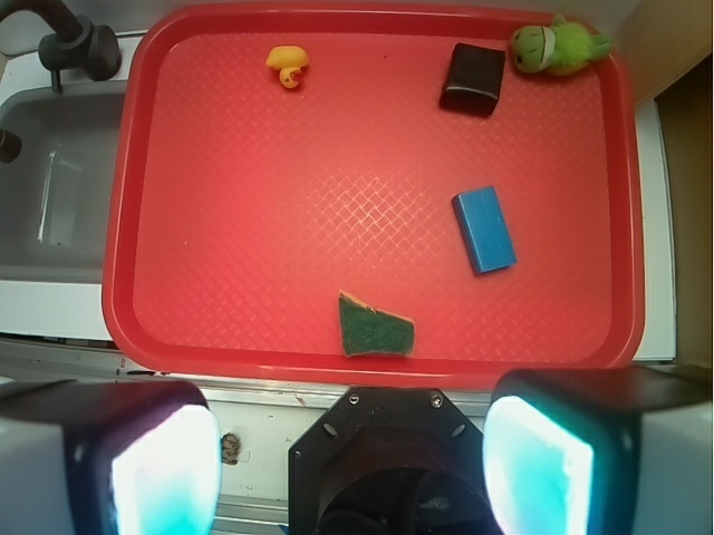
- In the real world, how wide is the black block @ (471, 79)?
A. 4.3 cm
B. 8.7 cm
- A. 4.3 cm
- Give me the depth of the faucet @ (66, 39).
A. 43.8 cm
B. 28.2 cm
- B. 28.2 cm
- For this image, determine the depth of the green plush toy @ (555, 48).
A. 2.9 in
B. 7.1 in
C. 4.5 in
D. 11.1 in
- D. 11.1 in
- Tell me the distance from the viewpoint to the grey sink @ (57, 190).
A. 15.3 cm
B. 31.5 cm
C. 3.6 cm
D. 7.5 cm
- B. 31.5 cm
